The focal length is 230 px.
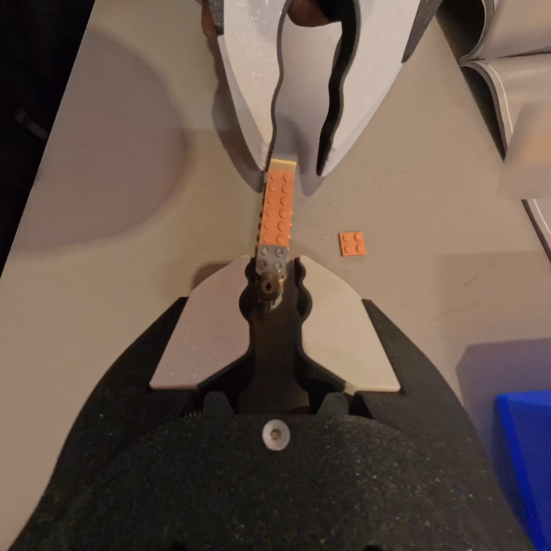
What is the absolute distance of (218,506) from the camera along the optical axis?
0.040 meters

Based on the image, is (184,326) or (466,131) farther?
(466,131)

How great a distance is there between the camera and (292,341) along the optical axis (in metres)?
0.142

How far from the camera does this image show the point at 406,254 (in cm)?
16.0

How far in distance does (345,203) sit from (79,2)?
257mm

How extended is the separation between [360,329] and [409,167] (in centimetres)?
15.7

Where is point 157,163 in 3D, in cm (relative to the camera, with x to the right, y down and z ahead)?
(-8.3, -7.9, 16.3)

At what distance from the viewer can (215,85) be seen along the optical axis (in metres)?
0.181

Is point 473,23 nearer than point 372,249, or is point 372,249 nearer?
point 372,249

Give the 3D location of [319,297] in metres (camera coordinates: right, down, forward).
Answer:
(0.018, 0.009, 0.095)

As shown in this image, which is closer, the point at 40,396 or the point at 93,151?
the point at 40,396

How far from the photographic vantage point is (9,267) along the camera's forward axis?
0.140m

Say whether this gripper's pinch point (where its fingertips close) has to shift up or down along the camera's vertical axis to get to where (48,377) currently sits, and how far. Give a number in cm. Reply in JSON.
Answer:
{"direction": "down", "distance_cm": 6.6}

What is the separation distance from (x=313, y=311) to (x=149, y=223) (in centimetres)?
12.7

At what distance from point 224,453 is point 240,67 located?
132mm

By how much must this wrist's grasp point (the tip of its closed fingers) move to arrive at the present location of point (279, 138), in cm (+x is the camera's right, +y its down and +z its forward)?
(0.4, -9.4, 3.1)

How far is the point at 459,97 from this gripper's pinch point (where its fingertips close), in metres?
0.216

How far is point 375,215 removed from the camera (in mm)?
165

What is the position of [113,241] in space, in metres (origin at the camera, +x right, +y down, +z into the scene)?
(-0.104, -0.022, 0.149)

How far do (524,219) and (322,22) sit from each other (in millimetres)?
192

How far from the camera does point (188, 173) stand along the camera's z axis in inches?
6.43

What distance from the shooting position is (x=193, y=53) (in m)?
0.187

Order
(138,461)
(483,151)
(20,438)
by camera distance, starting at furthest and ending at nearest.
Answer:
(483,151)
(20,438)
(138,461)

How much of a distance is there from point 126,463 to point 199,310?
0.048 metres

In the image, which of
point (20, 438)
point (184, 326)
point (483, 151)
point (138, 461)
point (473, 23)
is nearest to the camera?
point (138, 461)

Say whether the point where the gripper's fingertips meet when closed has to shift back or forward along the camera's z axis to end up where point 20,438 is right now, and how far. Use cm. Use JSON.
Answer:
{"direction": "back", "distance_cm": 2.3}

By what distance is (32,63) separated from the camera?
150mm
